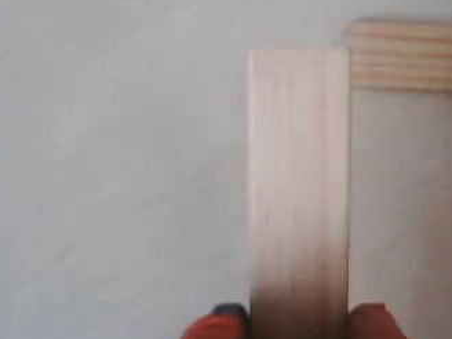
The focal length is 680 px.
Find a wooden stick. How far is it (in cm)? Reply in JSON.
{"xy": [298, 99], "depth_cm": 11.0}
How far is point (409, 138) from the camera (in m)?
0.19
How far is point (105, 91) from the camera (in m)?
0.19
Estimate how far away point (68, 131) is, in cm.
18.5
